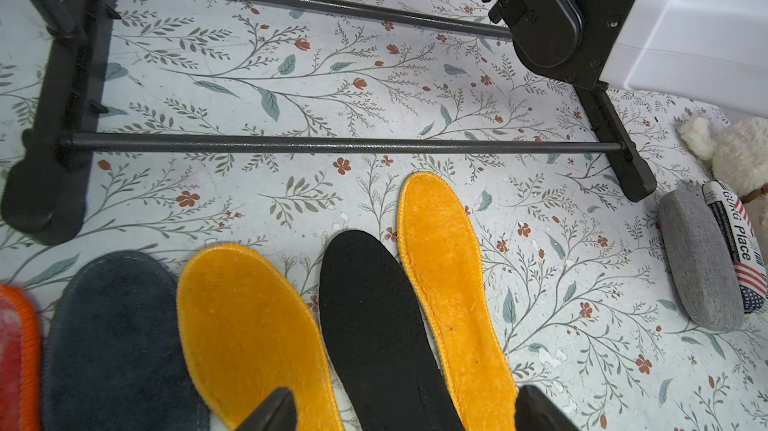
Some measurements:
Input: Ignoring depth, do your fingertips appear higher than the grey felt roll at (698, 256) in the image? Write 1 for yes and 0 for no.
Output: 0
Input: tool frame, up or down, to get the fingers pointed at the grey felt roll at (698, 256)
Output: down
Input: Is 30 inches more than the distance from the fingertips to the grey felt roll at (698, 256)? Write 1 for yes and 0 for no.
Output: 1
